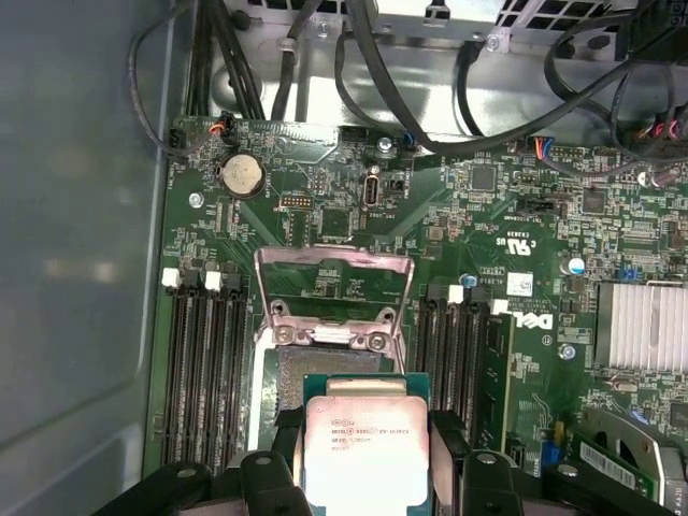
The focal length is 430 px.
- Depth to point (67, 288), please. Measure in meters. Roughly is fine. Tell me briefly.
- Along the camera's viewing axis, point (67, 288) is 0.15m out.
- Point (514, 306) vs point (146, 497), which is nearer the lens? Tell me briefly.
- Between point (146, 497) and point (514, 306), the nearer to the camera turns out to be point (146, 497).
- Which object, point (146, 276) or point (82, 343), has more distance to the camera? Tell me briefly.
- Of point (146, 276) and point (82, 343), the one sitting further away is point (146, 276).
